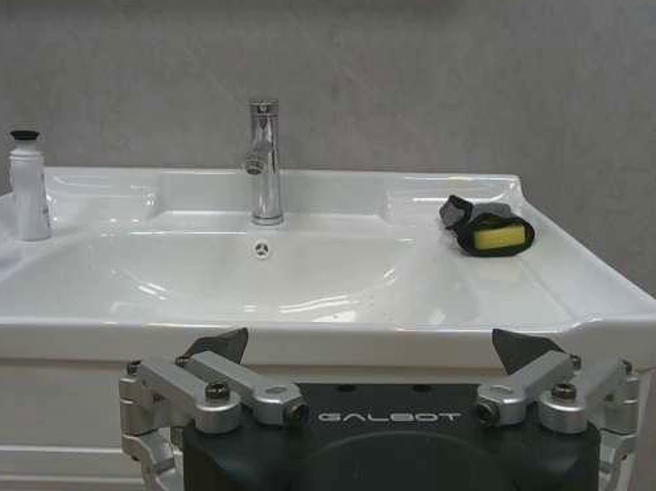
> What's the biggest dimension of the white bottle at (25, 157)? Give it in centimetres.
14cm
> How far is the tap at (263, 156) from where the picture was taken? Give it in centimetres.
69cm
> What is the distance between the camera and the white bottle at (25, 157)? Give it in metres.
0.67m
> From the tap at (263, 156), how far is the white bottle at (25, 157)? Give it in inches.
12in
